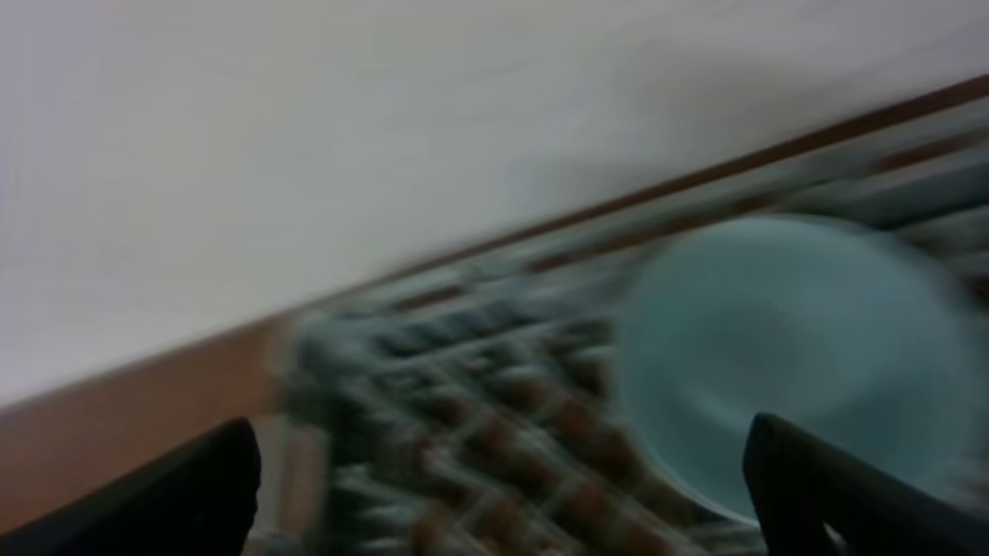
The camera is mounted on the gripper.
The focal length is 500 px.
Input: To get my fingers lined up with the light-blue bowl at (773,355), which way and how far do I move sideways (mm)? A rough figure will do. Return JSON. Use signs: + is right.
Output: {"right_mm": 167}
Input: How far forward is the light-blue bowl at (773,355), measured from the fingertips along where the gripper points (mm)? A rough figure will do. Return JSON.
Output: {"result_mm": 179}
